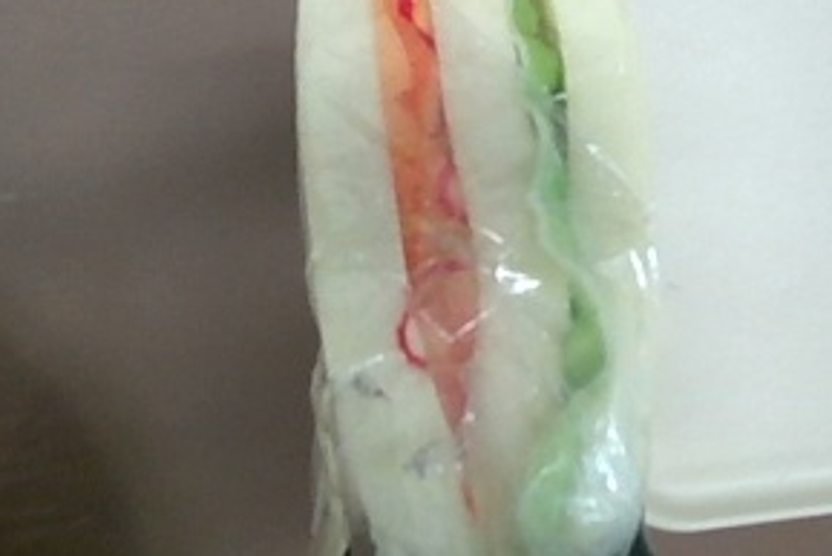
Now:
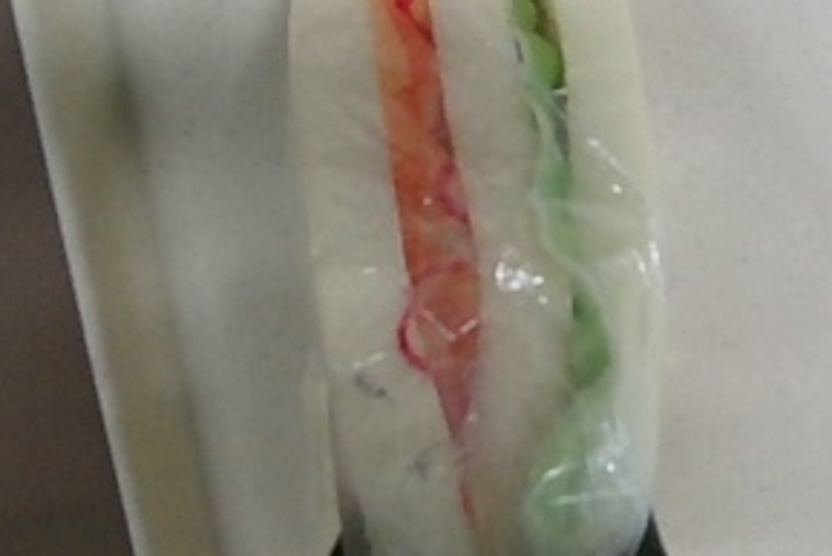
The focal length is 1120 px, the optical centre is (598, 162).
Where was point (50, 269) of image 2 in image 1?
hidden
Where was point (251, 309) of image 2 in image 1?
hidden
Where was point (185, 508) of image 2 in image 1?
hidden
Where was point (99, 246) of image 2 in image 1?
hidden
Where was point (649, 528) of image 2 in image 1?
on the gripper
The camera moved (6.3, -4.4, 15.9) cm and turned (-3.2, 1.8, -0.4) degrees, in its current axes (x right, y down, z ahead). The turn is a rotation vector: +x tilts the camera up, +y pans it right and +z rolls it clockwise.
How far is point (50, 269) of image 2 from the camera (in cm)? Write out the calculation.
Same point in image 1: hidden, so can't triangulate
Depth ≈ 20.1 cm
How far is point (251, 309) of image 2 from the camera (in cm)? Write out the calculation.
Same point in image 1: hidden, so can't triangulate
Depth ≈ 20.3 cm
